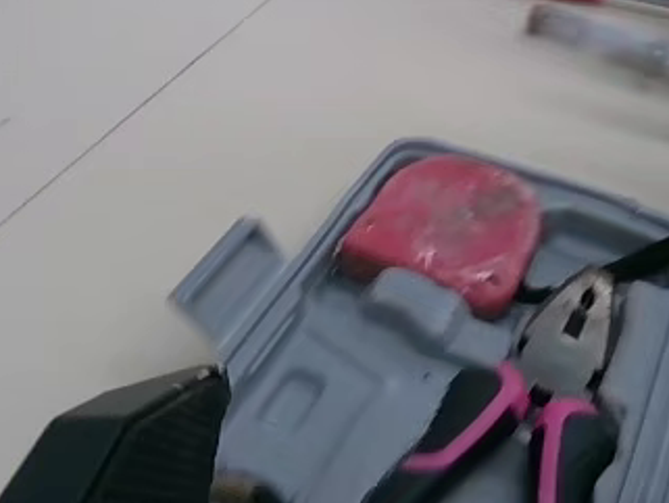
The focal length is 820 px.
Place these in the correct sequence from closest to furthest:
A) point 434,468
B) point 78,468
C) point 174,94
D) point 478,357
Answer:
1. point 78,468
2. point 434,468
3. point 478,357
4. point 174,94

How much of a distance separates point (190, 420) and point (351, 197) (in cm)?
21.2

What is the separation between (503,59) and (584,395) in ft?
0.690

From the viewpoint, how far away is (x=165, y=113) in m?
0.375

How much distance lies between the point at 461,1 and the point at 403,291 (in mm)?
229

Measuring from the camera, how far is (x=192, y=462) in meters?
0.091

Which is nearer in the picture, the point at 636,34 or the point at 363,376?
the point at 363,376

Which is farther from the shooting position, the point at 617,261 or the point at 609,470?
the point at 617,261

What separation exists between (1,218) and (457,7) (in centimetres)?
24.4

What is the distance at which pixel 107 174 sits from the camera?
0.346 metres

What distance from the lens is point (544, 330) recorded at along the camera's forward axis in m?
0.248

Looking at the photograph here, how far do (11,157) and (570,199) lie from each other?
227 millimetres

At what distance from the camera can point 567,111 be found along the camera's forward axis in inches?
14.22

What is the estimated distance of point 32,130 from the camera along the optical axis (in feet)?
1.222

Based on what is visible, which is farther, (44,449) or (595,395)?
(595,395)

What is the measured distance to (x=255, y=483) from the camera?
22.0 centimetres

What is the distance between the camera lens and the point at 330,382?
24.7 centimetres

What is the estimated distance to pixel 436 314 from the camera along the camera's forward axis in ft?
0.841

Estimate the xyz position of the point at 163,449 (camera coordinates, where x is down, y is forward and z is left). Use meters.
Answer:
(0.020, 0.082, 0.017)

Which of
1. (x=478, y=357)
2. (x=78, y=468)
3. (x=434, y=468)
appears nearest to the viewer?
(x=78, y=468)

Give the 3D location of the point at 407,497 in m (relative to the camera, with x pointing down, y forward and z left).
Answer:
(0.063, 0.205, -0.018)

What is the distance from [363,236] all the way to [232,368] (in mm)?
64

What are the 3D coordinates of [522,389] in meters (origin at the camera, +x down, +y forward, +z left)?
(0.039, 0.230, -0.053)
